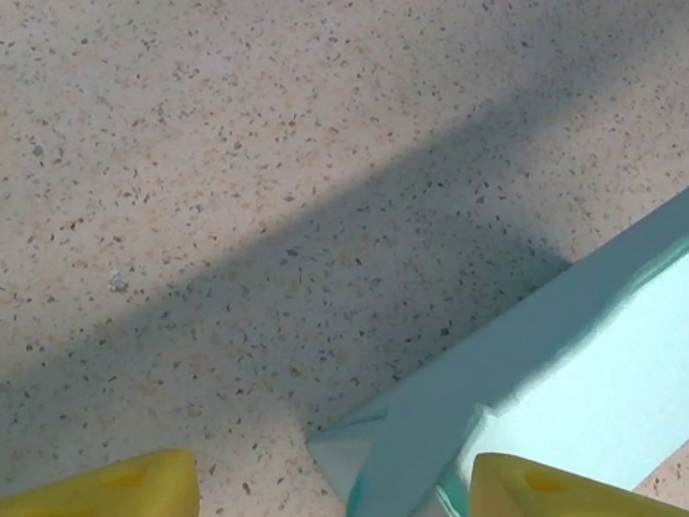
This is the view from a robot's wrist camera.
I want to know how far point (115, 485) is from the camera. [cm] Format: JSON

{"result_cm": 7.5}

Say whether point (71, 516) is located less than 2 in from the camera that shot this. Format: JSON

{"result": false}

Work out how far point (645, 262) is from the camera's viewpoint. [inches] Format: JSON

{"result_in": 5.7}

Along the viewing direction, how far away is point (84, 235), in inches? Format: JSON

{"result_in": 9.1}

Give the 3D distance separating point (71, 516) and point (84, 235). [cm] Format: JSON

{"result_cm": 18.3}

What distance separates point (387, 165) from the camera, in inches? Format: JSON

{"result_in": 10.9}

